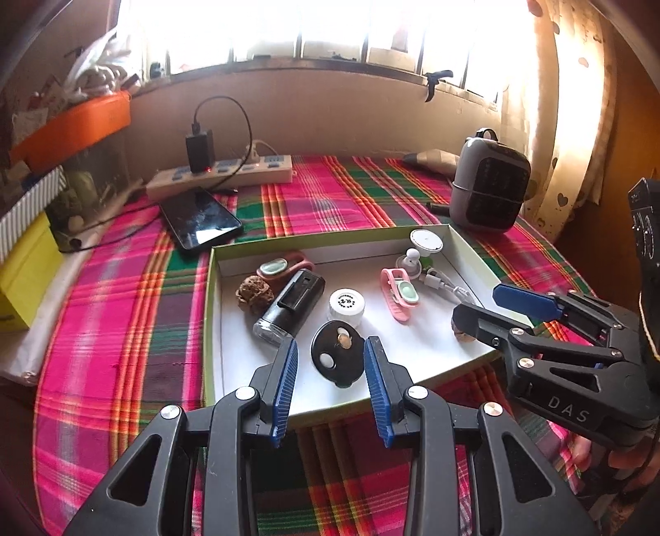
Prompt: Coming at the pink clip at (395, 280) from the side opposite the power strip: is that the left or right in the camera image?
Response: right

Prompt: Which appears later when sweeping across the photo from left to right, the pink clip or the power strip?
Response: the pink clip

